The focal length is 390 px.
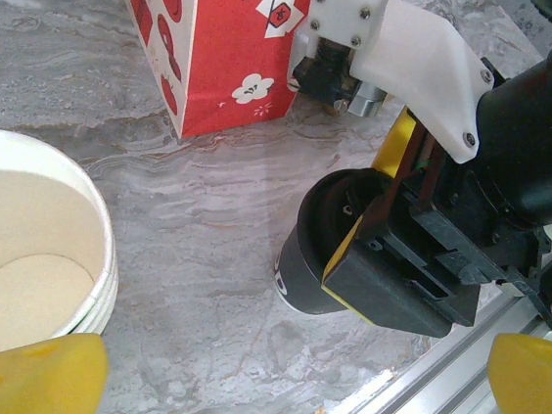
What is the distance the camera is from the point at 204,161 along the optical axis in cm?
34.4

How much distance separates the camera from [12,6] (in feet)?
1.157

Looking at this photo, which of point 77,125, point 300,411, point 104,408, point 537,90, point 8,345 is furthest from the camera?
point 77,125

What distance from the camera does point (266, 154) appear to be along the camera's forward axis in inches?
14.43

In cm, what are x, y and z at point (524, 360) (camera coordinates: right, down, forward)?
(5.2, 3.2, 7.7)

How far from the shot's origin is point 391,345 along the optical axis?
0.324 meters

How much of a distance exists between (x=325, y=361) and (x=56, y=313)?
0.194m

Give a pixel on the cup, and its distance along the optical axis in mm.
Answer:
(32,259), 222 mm

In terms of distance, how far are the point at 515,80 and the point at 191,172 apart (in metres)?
0.258

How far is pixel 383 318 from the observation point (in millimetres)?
172

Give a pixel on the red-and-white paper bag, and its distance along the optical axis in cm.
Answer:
(209,44), 25.8 cm

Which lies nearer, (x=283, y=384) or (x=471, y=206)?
(x=471, y=206)

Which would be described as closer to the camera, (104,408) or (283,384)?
(104,408)

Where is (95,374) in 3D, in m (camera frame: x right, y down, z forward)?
(-0.043, 0.039, 0.091)

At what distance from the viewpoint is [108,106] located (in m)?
0.339

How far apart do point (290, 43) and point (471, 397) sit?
1.095 feet

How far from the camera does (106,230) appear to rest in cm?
13.8

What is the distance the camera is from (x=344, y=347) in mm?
311

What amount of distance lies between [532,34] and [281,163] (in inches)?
23.40
